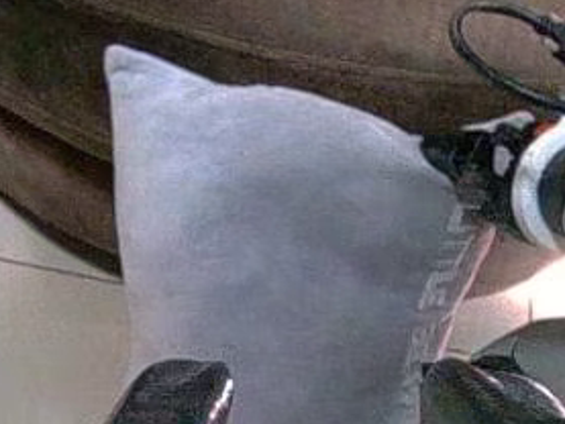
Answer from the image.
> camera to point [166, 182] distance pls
Estimated at 0.502 meters.
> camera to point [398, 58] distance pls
Estimated at 0.519 meters.
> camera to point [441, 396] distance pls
Estimated at 0.096 meters.
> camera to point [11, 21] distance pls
Estimated at 0.580 meters.
